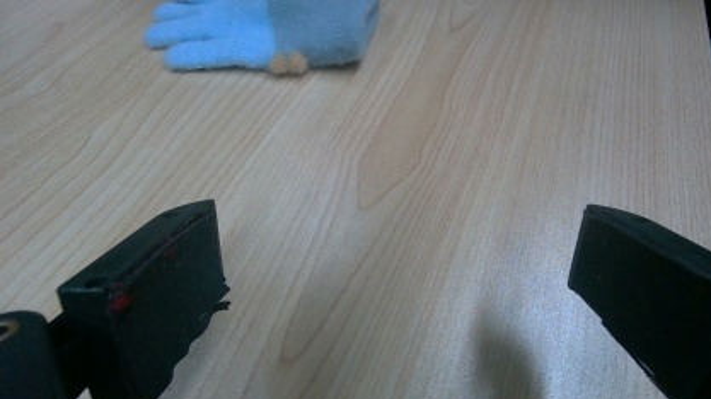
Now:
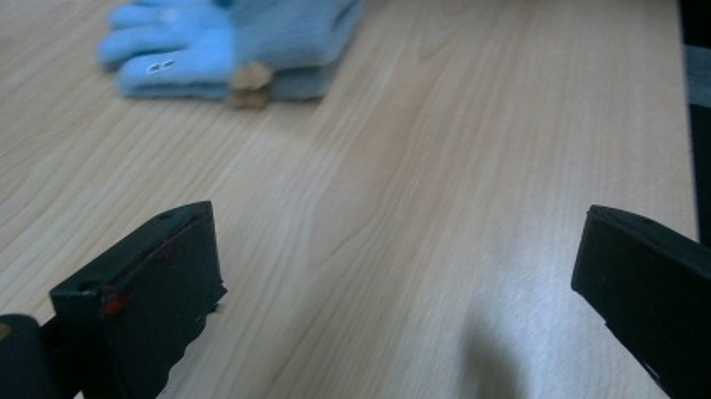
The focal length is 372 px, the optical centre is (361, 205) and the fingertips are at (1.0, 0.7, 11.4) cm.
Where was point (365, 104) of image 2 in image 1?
[401, 70]
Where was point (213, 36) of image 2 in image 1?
[253, 28]
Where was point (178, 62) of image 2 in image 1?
[219, 48]
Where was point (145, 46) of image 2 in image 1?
[188, 36]
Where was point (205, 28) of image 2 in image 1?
[245, 21]
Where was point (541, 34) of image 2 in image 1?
[566, 7]
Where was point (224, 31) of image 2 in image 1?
[263, 24]
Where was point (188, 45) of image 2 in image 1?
[229, 35]
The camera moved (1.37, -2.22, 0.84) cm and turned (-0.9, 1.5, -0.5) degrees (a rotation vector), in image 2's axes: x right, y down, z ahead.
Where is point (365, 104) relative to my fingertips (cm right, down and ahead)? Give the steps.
Match in image 1: (401, 70)
Lens distortion: small
Corrected for the turn = (401, 70) rotated by (0.9, -1.5, 0.5) degrees = (393, 64)
Shift in y = 64 - 104 = -40 px
Pixels from centre = 64 - 205 = -141 px
Depth = (focal length * move down - pixels from centre * move ahead) / shift = (372 * (-2.22) - (-141) * 0.84) / (-40) = (-825.84 - (-118.44)) / (-40) = -707.4 / (-40) = 17.7 cm
Right of the camera = (x - centre x) * depth / focal length = (365 - 361) * 17.7 / 372 = 0.2 cm
Down from the camera = (y - centre y) * depth / focal length = (104 - 205) * 17.7 / 372 = -4.8 cm
From the fingertips = (right, down, depth) - fingertips = (0.2, -4.8, 17.7) - (1.0, 0.7, 11.4) = (-0.8, -5.5, 6.3) cm
Would the fingertips close on that exact spot? no
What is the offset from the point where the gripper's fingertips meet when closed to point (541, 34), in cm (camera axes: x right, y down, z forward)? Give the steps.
Match in image 1: (566, 7)
Lens distortion: small
Corrected for the turn = (566, 7) rotated by (0.9, -1.5, 0.5) degrees = (557, 4)
Shift in y = 4 - 34 = -30 px
Pixels from centre = 4 - 205 = -201 px
Depth = (focal length * move down - pixels from centre * move ahead) / shift = (372 * (-2.22) - (-201) * 0.84) / (-30) = (-825.84 - (-168.84)) / (-30) = -657 / (-30) = 21.9 cm
Right of the camera = (x - centre x) * depth / focal length = (541 - 361) * 21.9 / 372 = 10.6 cm
Down from the camera = (y - centre y) * depth / focal length = (34 - 205) * 21.9 / 372 = -10.1 cm
From the fingertips = (right, down, depth) - fingertips = (10.6, -10.1, 21.9) - (1.0, 0.7, 11.4) = (9.6, -10.8, 10.5) cm
Would the fingertips close on that exact spot? no
